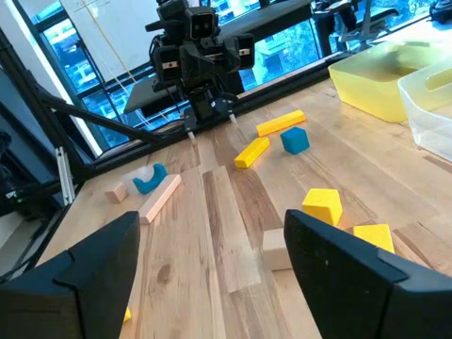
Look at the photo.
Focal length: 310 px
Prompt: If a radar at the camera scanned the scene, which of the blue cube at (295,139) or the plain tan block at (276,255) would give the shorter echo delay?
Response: the plain tan block

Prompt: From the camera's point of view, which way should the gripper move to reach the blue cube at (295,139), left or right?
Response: right

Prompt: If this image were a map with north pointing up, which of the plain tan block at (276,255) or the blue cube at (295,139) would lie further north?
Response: the blue cube

